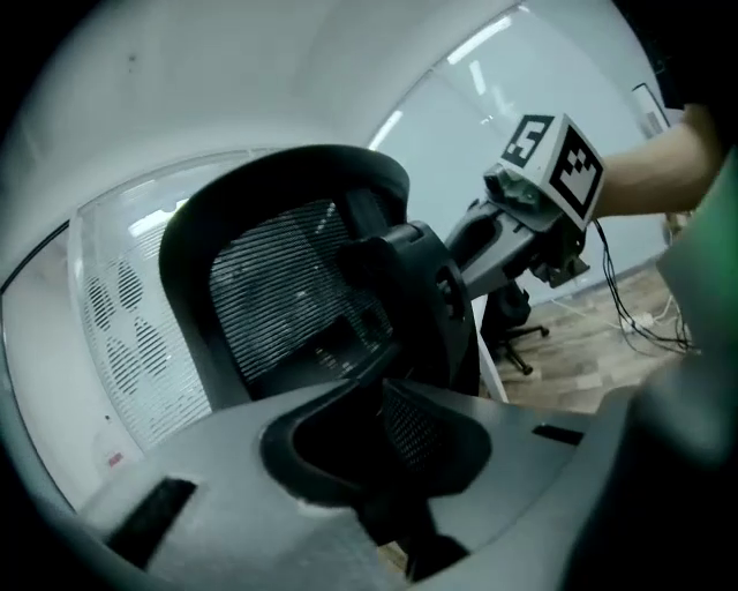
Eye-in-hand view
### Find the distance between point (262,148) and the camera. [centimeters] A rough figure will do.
around 101 cm

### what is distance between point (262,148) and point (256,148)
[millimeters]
around 50 mm

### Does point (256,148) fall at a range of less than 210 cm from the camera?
yes

